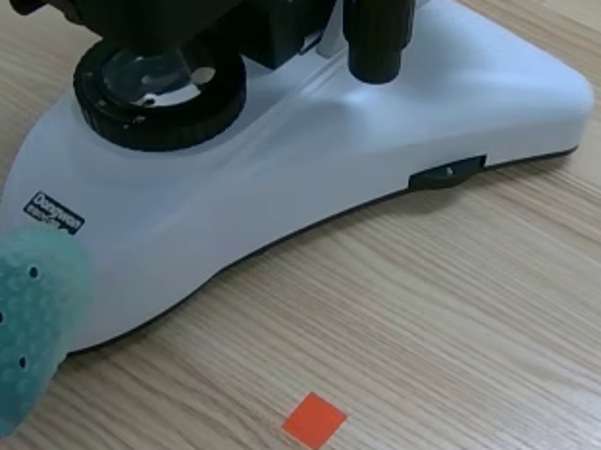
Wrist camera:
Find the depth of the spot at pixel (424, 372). 32 centimetres
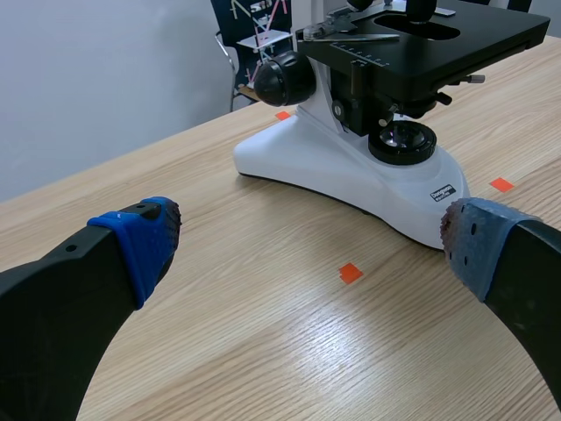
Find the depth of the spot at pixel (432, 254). 34 centimetres
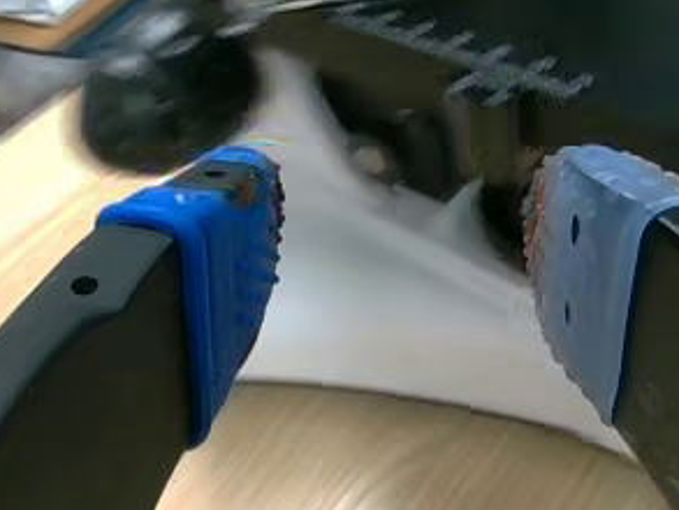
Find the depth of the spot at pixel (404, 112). 27 centimetres
